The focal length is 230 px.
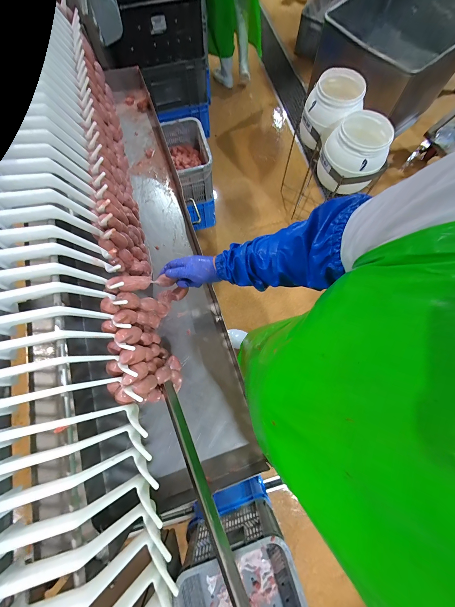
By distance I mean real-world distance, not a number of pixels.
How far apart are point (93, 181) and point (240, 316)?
40.52 inches

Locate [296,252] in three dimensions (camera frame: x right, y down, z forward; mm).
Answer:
(120, -89, 400)

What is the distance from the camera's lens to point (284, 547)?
2.297 feet

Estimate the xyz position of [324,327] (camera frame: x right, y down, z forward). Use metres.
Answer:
(0.104, 0.025, 0.246)

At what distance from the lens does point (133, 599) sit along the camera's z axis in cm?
29.2

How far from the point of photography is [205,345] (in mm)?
706

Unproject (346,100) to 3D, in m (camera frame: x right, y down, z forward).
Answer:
(0.549, -0.935, 1.059)

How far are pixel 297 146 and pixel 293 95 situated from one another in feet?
2.291

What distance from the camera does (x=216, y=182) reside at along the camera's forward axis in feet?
5.724

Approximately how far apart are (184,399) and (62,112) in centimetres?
76.8

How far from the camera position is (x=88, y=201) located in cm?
49.8

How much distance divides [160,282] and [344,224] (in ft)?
1.221

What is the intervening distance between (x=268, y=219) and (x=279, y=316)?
713mm

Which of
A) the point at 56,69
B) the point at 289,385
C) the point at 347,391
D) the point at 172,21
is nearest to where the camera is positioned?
the point at 347,391

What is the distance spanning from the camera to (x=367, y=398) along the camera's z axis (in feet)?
0.657

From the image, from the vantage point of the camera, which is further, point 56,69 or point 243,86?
point 243,86

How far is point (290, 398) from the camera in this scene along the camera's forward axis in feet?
0.967

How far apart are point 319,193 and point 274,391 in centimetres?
170.9

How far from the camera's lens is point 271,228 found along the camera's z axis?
164.3cm

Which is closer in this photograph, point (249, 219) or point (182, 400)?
point (182, 400)

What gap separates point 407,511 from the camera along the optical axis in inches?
6.59

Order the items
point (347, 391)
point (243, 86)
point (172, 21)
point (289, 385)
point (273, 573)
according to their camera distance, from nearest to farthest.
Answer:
point (347, 391) < point (289, 385) < point (273, 573) < point (172, 21) < point (243, 86)

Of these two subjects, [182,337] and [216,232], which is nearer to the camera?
[182,337]
